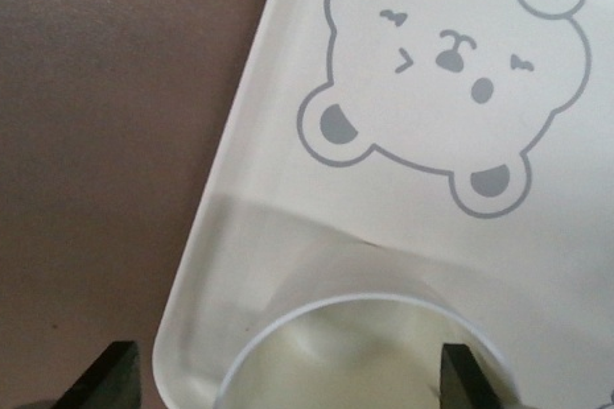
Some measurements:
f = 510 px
To face the tray at [481, 94] head-on, the hand should translate 7.0 centimetres to the right and 9.1 centimetres up.
The white cup at [328, 397] is located 2.6 centimetres from the end effector's fingertips.
For the fingertips to be even with the tray at [481, 94], the arm must advance 3.7 centimetres.
